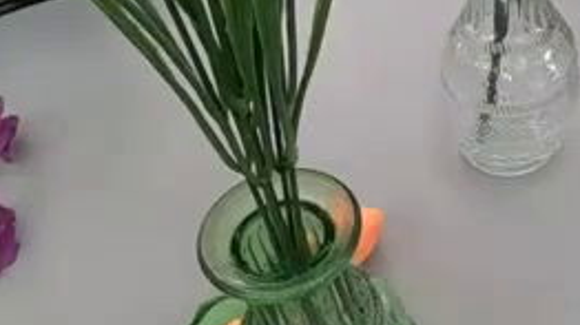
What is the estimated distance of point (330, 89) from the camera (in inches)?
18.45

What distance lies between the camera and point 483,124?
369mm

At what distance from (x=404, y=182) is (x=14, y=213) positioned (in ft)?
0.77

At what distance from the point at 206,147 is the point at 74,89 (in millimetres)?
125

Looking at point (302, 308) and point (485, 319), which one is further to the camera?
point (485, 319)

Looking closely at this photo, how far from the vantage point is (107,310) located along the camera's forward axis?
387 mm

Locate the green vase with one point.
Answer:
[311,315]

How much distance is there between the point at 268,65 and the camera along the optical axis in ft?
0.60

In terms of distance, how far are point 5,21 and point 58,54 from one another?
3.10 inches

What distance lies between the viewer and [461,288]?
343mm

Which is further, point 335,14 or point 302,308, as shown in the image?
point 335,14

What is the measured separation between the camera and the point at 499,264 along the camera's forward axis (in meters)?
0.35

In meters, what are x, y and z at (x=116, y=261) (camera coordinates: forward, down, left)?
(0.410, 0.056, 0.093)

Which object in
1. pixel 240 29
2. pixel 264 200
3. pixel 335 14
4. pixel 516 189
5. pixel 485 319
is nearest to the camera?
pixel 240 29

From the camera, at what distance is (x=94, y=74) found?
1.761 feet

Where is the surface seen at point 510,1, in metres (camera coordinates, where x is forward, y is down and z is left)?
(0.324, -0.073, -0.101)

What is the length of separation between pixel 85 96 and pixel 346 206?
341 mm

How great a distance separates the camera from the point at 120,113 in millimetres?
499
